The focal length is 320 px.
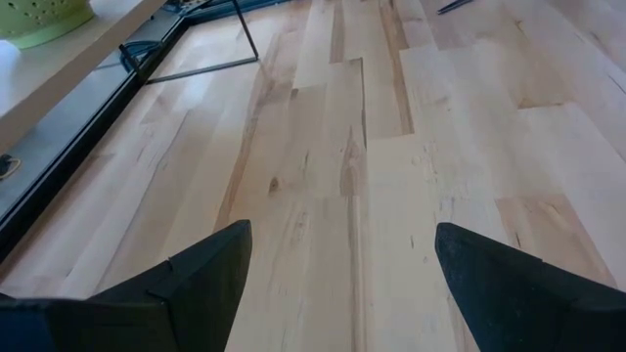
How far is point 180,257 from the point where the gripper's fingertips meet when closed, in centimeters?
5.4

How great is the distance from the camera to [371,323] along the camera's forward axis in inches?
7.07

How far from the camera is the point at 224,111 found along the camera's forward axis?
38.4cm

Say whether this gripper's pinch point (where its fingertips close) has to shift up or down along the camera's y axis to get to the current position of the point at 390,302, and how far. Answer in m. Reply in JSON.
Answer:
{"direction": "down", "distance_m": 0.053}

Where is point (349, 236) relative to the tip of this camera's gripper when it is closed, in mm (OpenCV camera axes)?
(14, 21, 112)

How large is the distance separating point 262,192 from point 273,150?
54mm

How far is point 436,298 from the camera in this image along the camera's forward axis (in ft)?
0.59

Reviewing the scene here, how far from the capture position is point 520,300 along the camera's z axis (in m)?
0.07

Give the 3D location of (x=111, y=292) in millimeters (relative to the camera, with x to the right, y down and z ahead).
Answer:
(-39, 22, 60)

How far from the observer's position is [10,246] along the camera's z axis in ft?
1.02

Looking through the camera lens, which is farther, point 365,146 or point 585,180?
point 365,146

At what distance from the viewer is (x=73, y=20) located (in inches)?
9.23

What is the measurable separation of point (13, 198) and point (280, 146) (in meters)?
0.30

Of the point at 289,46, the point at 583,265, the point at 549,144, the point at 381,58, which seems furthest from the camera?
the point at 289,46

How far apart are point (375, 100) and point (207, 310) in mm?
283

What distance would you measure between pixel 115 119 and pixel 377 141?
383 millimetres

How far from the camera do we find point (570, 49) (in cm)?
29.7

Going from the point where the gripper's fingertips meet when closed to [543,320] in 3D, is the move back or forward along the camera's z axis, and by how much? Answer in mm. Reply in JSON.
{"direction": "back", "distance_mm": 47}

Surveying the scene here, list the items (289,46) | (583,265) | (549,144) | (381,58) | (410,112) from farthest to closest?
1. (289,46)
2. (381,58)
3. (410,112)
4. (549,144)
5. (583,265)

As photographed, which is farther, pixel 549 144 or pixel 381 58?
pixel 381 58

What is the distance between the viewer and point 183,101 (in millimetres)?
431

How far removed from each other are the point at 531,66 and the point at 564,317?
311mm

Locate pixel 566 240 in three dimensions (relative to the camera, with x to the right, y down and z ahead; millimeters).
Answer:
(146, 35, 182)

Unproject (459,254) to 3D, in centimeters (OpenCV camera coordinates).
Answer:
(4.2, 2.2, 9.2)

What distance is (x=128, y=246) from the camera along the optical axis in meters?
0.27

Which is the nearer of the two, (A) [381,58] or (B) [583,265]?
(B) [583,265]

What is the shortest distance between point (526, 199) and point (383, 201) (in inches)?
3.63
